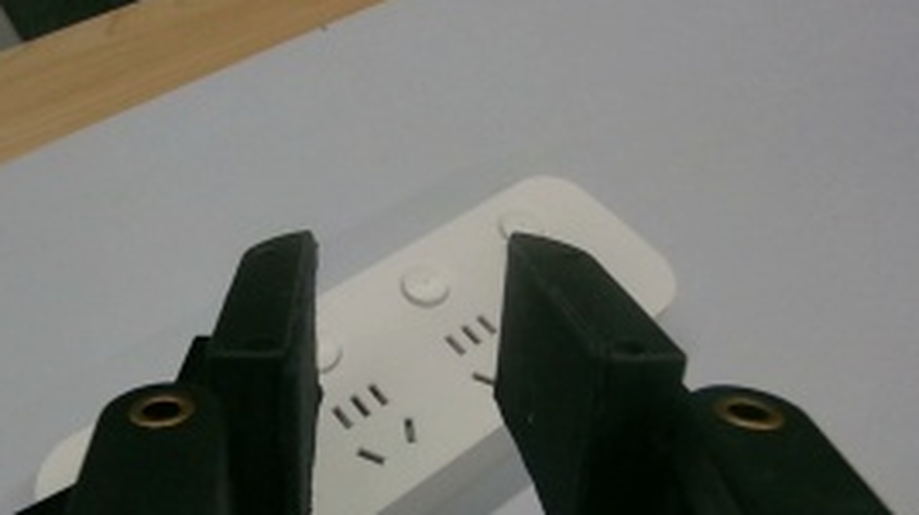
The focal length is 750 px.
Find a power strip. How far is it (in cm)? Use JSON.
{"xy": [409, 430], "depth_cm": 21.3}
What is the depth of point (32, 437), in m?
0.24
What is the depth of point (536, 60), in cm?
35.6
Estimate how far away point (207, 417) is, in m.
0.07
